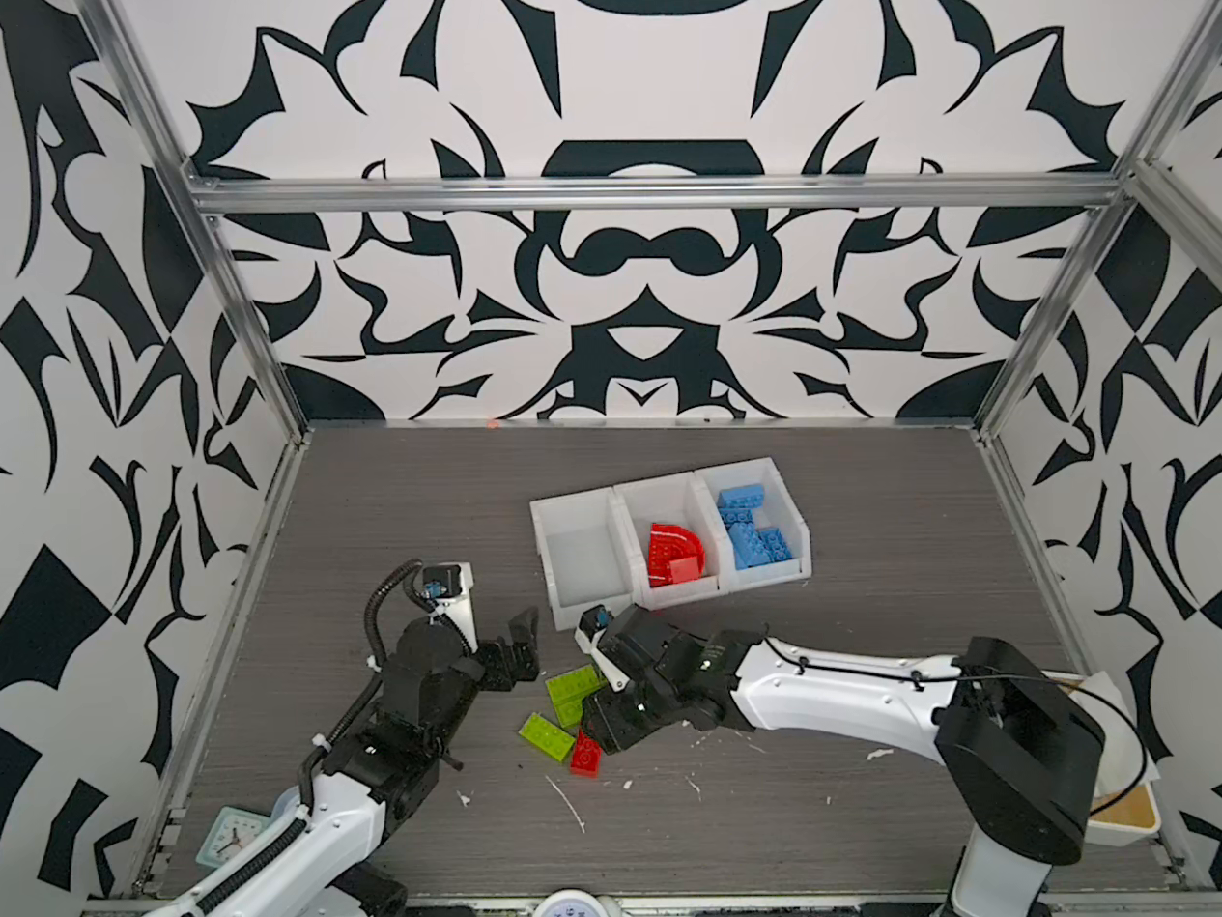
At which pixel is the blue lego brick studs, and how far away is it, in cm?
(733, 504), 110.4 cm
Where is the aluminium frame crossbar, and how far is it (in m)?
(184, 194), 0.937 m
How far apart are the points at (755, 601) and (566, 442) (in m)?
0.43
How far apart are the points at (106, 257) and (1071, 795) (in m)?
1.05
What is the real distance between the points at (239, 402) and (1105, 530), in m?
1.26
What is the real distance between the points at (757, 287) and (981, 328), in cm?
37.1
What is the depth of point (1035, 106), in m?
0.90
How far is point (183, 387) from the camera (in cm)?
96.7
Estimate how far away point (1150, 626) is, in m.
0.92
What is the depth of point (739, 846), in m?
0.83
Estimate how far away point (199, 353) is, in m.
1.02
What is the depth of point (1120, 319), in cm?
97.4
